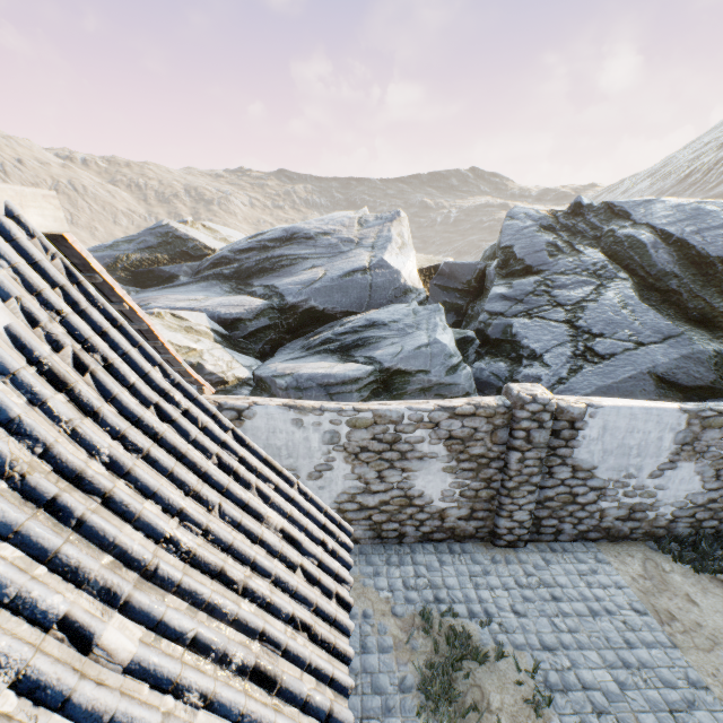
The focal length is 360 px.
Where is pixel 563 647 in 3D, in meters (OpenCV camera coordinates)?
(3.01, 4.28, 5.40)

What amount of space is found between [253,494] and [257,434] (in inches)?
142

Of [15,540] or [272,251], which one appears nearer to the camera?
[15,540]

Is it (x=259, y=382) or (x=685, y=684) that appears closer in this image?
(x=685, y=684)

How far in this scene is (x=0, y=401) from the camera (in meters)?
1.81

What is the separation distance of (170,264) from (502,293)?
64.2ft

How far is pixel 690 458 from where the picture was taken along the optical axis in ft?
22.1

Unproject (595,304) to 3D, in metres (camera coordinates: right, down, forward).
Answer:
(6.93, -1.69, 10.68)

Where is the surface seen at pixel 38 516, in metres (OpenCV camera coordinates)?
(-1.53, 0.74, 1.71)

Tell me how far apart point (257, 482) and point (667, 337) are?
10.6 meters

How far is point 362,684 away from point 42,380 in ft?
17.9

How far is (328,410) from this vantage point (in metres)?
6.27

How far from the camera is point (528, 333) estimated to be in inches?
429

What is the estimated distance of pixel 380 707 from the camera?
4680 millimetres

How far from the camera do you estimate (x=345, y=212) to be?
21656 millimetres

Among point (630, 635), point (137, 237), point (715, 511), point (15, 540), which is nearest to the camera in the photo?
point (15, 540)

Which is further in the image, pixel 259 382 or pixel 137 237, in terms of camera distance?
pixel 137 237

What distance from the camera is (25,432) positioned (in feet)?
6.05

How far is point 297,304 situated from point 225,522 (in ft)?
40.4

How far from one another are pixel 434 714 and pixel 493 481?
348 centimetres

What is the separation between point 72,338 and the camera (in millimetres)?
2434

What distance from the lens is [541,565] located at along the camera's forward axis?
22.2 ft

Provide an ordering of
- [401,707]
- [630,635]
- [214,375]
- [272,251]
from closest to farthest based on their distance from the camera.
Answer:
[401,707] < [630,635] < [214,375] < [272,251]
